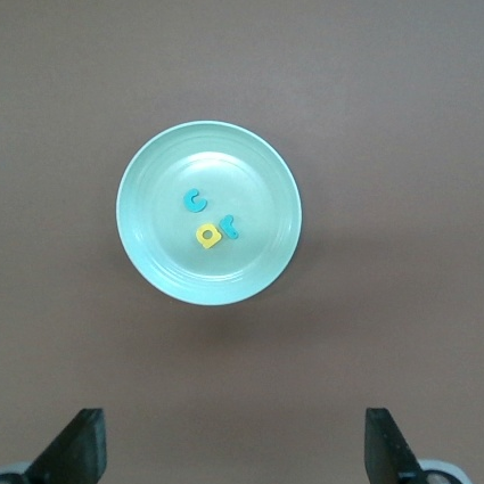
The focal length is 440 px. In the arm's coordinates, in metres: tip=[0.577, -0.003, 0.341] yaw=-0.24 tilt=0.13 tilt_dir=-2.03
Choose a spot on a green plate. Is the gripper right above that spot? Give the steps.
Green plate: at (242, 180)
Spot straight below the gripper: (263, 241)
Error right in the picture ≈ -0.023 m
Error up in the picture ≈ 0.068 m
Picture right, in the arm's axes = (cos(yaw), sin(yaw)) = (cos(-0.24), sin(-0.24)) = (0.971, -0.238)
Picture up, in the arm's axes = (-sin(yaw), cos(yaw)) = (0.238, 0.971)
Move = error right × picture right + error up × picture up = -0.023 × (0.971, -0.238) + 0.068 × (0.238, 0.971) = (-0.006, 0.072) m
New position = tip + move = (0.577, -0.003) + (-0.006, 0.072) = (0.571, 0.069) m
Length of the move = √((-0.006)² + 0.072²) = 0.072 m
Lined up (within 0.02 m)? 0.072 ≥ 0.02, so no
